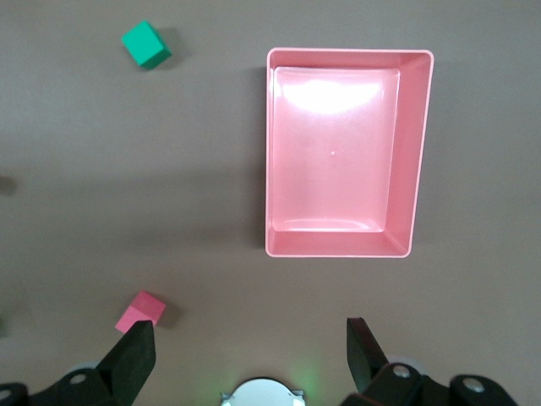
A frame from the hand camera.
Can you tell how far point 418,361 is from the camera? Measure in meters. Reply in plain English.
Measured from the camera, point 418,361 is 0.714 meters away.
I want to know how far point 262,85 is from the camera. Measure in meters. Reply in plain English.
Point 262,85 is at a depth of 0.570 meters.
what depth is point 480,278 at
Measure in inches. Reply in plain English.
Looking through the camera, point 480,278 is about 26.1 inches away.
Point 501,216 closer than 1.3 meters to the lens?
Yes
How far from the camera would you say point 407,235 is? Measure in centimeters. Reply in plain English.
Seen from the camera, point 407,235 lies at a depth of 54.5 centimeters.
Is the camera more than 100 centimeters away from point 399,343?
No
